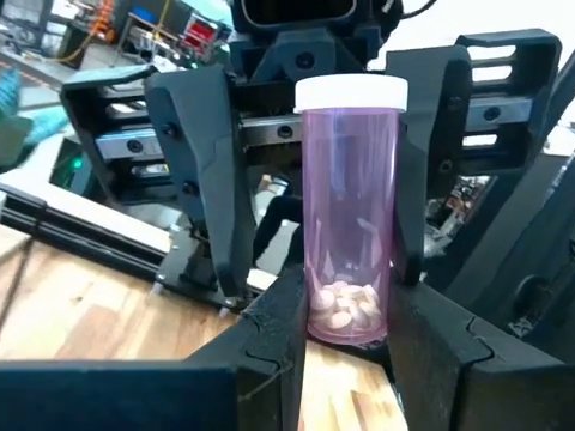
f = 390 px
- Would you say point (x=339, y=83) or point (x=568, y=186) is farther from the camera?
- Point (x=568, y=186).
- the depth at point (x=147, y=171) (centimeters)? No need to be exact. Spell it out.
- Eighteen centimetres.
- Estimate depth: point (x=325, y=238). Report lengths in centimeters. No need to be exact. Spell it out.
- Ten centimetres.
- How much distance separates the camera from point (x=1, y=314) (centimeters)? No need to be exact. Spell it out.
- Forty-four centimetres.
